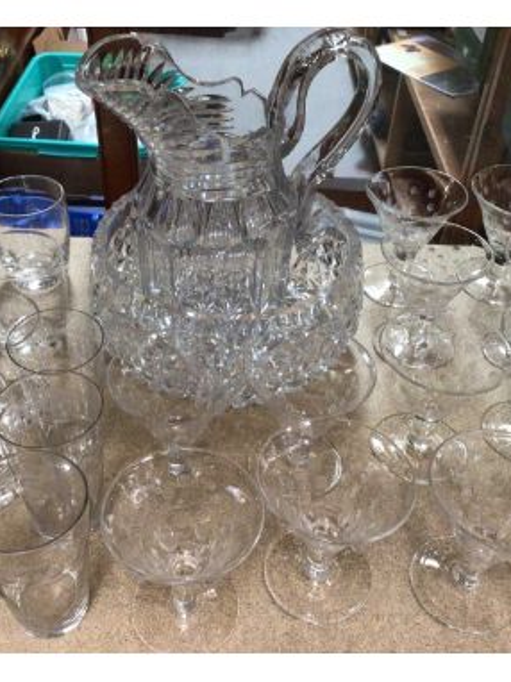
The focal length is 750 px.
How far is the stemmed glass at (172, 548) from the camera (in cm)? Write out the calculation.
Endpoints: (183, 447), (183, 651)
Physical span ≈ 14.2 cm
Span in the image = 651 − 447 = 204 px
Distance from the camera = focal length × physical span / span in the image = 750 × 14.2 / 204 = 52.2 cm
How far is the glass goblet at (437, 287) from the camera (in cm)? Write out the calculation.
Endpoints: (453, 222), (398, 368)
Physical span ≈ 14.3 cm
Span in the image = √((453 − 398)² + (368 − 222)²) = 156 px
Distance from the camera = focal length × physical span / span in the image = 750 × 14.3 / 156 = 68.8 cm
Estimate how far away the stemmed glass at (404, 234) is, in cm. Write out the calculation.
Endpoints: (448, 174), (366, 297)
Physical span ≈ 15.1 cm
Span in the image = √((448 − 366)² + (297 − 174)²) = 148 px
Distance from the camera = focal length × physical span / span in the image = 750 × 15.1 / 148 = 76.5 cm
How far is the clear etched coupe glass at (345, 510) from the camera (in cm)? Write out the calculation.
Endpoints: (336, 423), (335, 623)
Physical span ≈ 14.6 cm
Span in the image = √((336 − 335)² + (623 − 423)²) = 200 px
Distance from the camera = focal length × physical span / span in the image = 750 × 14.6 / 200 = 54.8 cm
